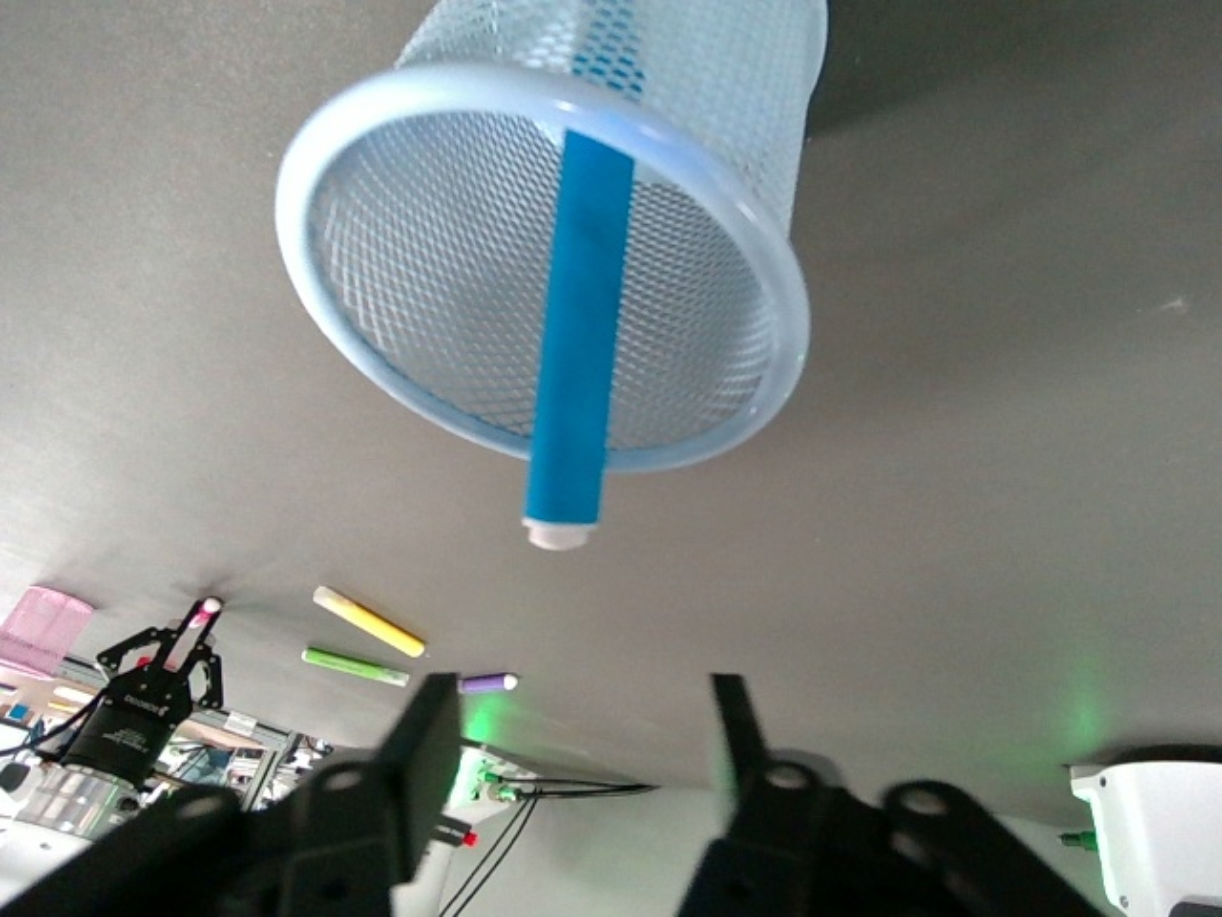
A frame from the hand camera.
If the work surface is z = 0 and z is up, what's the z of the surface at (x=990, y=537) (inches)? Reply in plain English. Measured up from the work surface, the surface at (x=990, y=537) is at 0.0 in.
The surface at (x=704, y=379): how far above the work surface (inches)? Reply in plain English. The surface at (x=704, y=379) is 3.3 in above the work surface.
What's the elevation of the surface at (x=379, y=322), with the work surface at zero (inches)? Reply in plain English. The surface at (x=379, y=322) is 3.8 in above the work surface.
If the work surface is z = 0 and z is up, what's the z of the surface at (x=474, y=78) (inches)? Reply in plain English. Measured up from the work surface, the surface at (x=474, y=78) is at 3.9 in.
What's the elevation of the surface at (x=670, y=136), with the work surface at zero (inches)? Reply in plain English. The surface at (x=670, y=136) is 4.0 in above the work surface.
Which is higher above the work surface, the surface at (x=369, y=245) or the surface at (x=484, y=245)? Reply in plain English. The one that's higher is the surface at (x=369, y=245).
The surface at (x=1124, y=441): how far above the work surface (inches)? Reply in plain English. Relative to the work surface, the height of the surface at (x=1124, y=441) is 0.0 in.
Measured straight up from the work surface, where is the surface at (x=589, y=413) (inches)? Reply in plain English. The surface at (x=589, y=413) is 4.4 in above the work surface.
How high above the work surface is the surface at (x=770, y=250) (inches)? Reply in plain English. Relative to the work surface, the height of the surface at (x=770, y=250) is 4.1 in.
